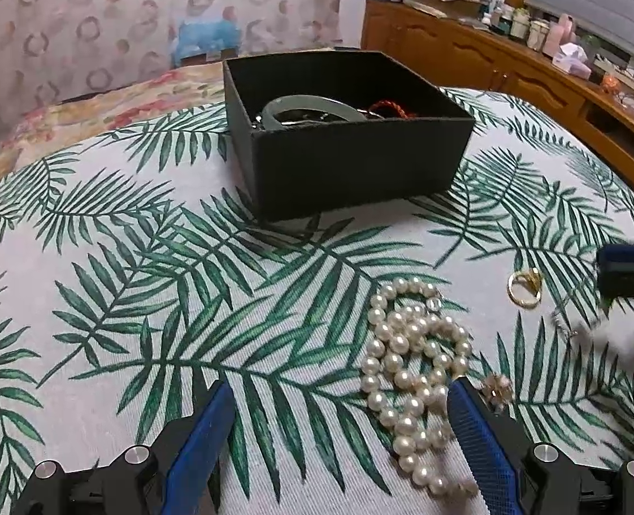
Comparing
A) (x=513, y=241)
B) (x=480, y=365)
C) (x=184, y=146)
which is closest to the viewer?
(x=480, y=365)

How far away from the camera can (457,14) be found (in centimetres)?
130.1

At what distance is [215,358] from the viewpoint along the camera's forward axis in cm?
13.5

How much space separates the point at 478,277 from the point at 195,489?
0.536ft

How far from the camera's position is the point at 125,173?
0.219 metres

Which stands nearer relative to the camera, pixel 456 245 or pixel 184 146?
pixel 456 245

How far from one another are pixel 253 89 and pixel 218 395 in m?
0.218

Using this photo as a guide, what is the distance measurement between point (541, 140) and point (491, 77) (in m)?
1.215

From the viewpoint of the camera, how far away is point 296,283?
16.3 cm

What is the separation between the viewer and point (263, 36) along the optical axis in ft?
5.627

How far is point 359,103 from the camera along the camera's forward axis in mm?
270

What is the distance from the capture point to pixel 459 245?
187 millimetres

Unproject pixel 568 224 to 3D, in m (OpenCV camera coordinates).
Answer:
(0.188, -0.030, 0.212)

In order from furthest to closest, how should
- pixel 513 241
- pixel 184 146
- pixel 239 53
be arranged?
pixel 239 53
pixel 184 146
pixel 513 241

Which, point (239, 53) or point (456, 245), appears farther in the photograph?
point (239, 53)

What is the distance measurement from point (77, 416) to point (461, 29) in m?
1.759

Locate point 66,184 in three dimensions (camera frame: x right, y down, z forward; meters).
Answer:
(-0.193, -0.061, 0.214)

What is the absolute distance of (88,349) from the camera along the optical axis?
0.132m

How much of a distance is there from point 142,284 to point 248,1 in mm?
2030

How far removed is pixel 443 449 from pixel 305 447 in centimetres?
5.4

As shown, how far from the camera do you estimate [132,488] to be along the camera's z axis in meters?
0.056

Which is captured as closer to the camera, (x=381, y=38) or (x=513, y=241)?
(x=513, y=241)

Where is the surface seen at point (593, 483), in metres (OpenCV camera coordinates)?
(0.067, 0.054, 0.051)
